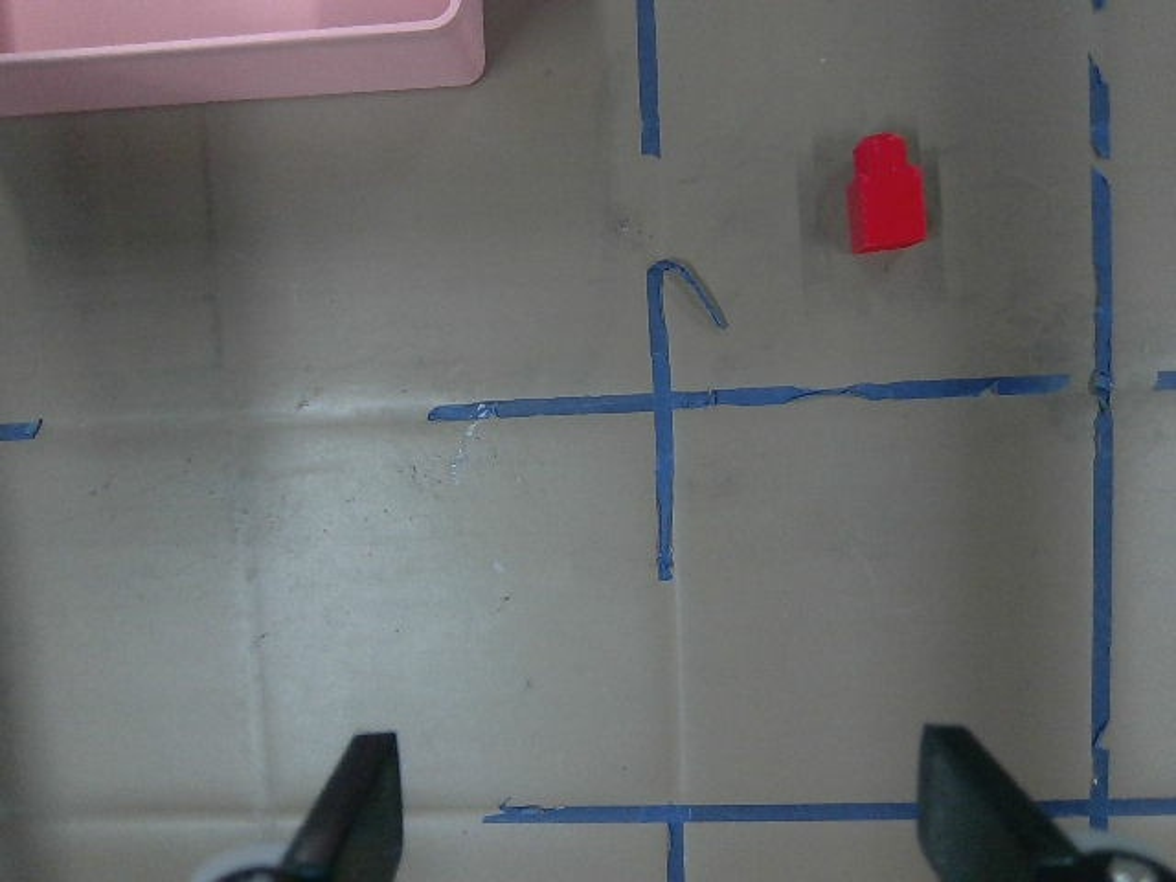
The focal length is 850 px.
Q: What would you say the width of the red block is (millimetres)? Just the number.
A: 37
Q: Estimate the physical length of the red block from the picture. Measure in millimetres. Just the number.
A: 59
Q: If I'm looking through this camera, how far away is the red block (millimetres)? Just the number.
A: 433
